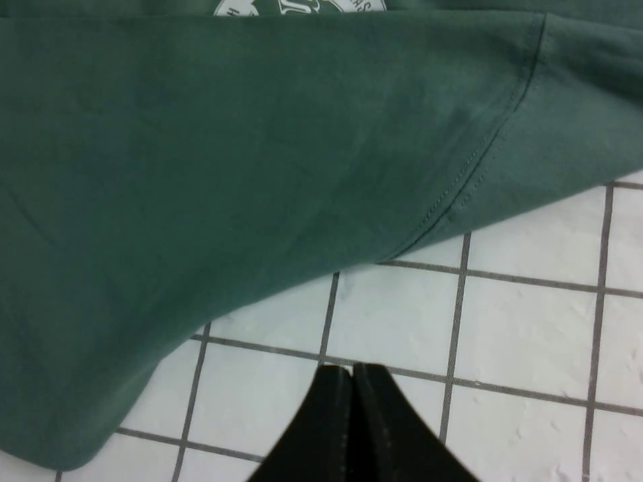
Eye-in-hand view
Quick one: point [282, 339] nearer the lens than point [380, 424]? Answer yes or no.
No
Judge whether point [622, 74] lies more than 500 millimeters away from the camera. Answer yes or no.
No
How far does point [404, 207] lie from the point of view of this shot in mm? No need to be exact.
238
At what distance from the camera does point [186, 234] appear in mm? No need to be exact.
253
Depth reading at point [161, 424] in mm? No need to be exact.
242
Find the depth of point [54, 434]. Answer in mm. No need to be exact.
248
